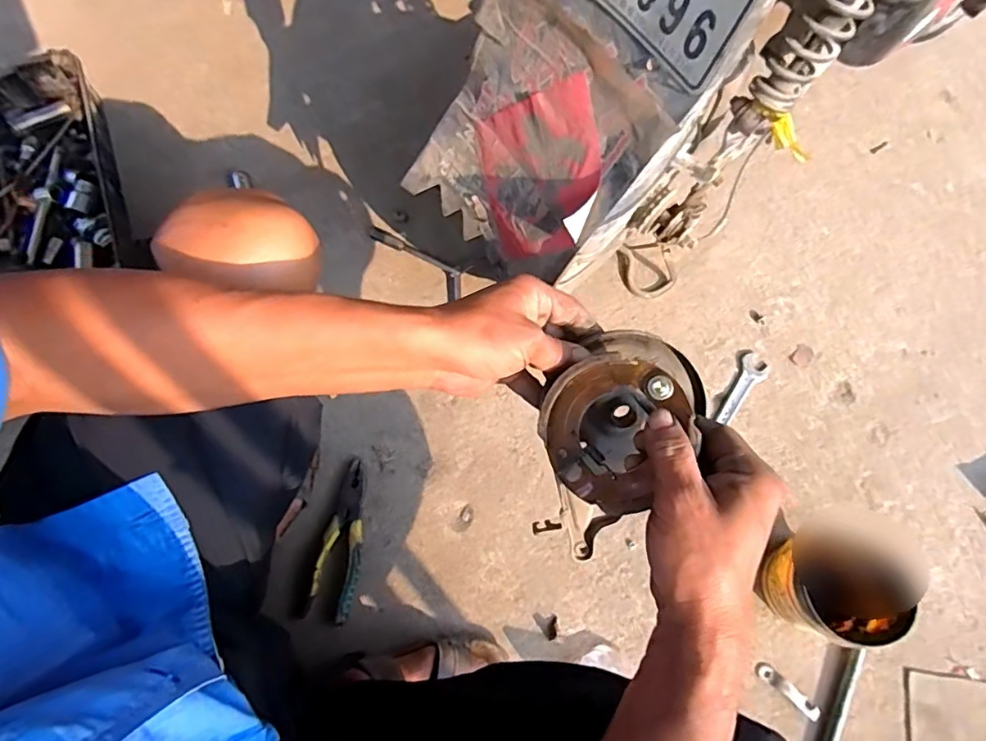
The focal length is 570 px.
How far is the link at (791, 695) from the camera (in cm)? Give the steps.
Opposite edges: (756, 664), (819, 717)
Real span parallel to the image plane ≈ 9.7 cm
Apparent span = √((819 − 756)² + (717 − 664)²) = 82 px
Distance = focal length × real span / apparent span = 570 × 9.7 / 82 = 67.4 cm
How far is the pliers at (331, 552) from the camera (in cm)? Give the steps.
Opposite edges: (361, 460), (322, 616)
Real span parallel to the image plane ≈ 19.4 cm
Apparent span = √((361 − 322)² + (616 − 460)²) = 161 px
Distance = focal length × real span / apparent span = 570 × 19.4 / 161 = 68.7 cm
